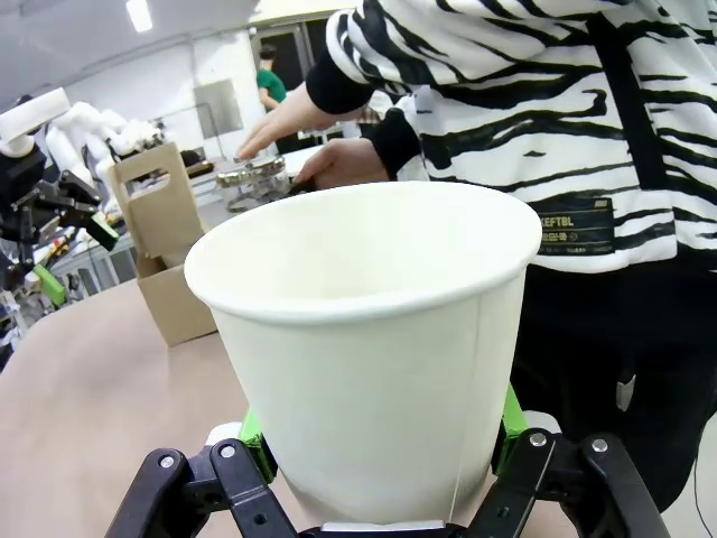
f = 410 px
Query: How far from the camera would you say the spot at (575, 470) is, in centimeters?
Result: approx. 8.3 centimetres
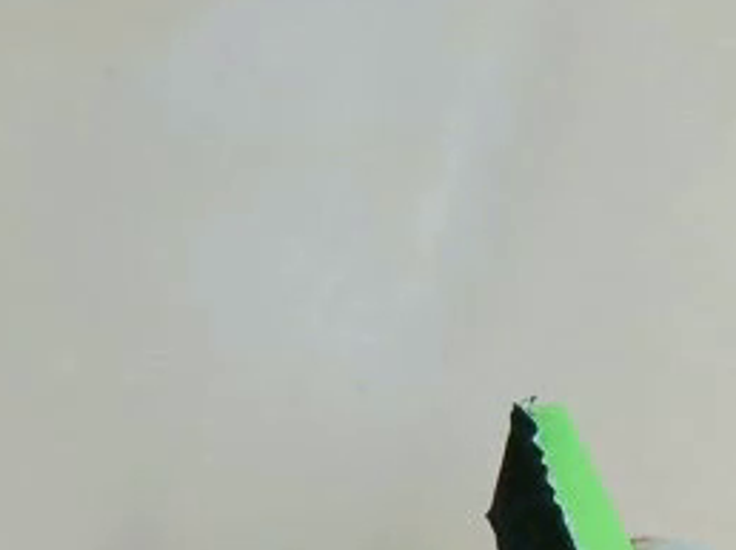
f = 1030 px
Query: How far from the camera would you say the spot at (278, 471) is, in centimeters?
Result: approx. 37.0 centimetres
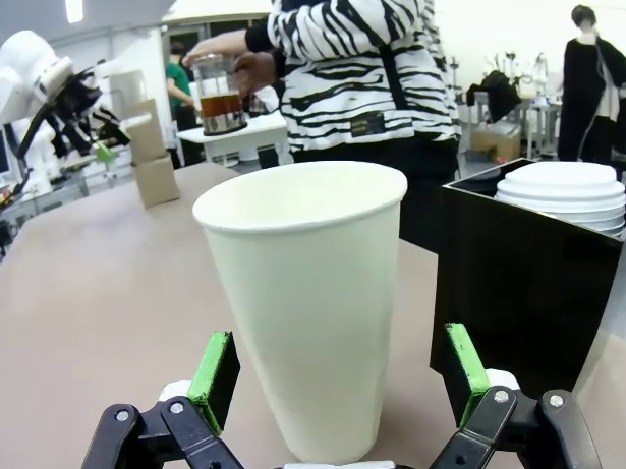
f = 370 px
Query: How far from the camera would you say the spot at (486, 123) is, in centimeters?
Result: approx. 421.3 centimetres
